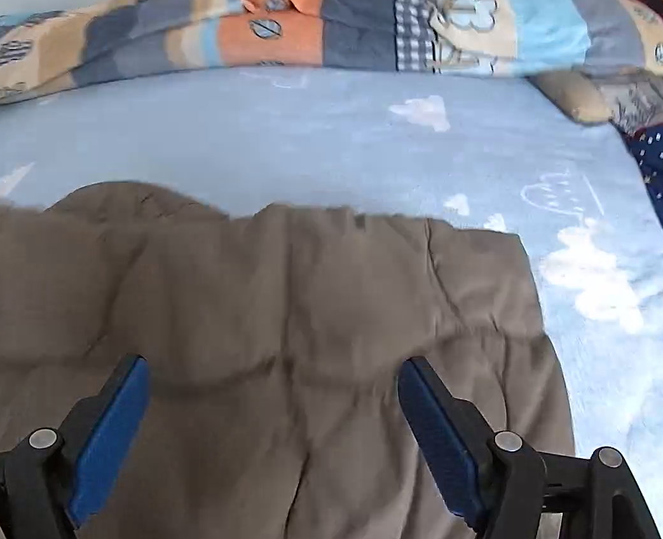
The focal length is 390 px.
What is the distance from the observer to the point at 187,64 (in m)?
0.560

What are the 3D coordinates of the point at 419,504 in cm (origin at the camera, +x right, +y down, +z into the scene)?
(3.7, 9.0, 13.0)

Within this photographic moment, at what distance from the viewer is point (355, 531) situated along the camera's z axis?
12.2cm

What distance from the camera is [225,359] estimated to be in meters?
0.156

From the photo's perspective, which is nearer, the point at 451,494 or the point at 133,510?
the point at 451,494

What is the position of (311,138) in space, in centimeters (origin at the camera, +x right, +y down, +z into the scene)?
(-2.2, -15.5, 44.6)

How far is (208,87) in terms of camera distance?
0.540 meters

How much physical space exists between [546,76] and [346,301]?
0.614m

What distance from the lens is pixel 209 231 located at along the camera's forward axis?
191 mm

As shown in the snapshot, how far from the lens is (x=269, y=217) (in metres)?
0.194

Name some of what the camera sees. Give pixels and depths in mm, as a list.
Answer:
- brown garment (230, 326): 164 mm

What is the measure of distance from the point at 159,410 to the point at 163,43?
2.007 feet

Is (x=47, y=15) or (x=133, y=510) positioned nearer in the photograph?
(x=133, y=510)

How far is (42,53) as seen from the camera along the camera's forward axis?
0.513 m

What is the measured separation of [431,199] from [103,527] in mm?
366

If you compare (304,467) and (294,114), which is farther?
(294,114)

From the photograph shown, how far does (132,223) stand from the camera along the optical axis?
0.675 ft

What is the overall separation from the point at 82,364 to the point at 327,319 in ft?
0.375
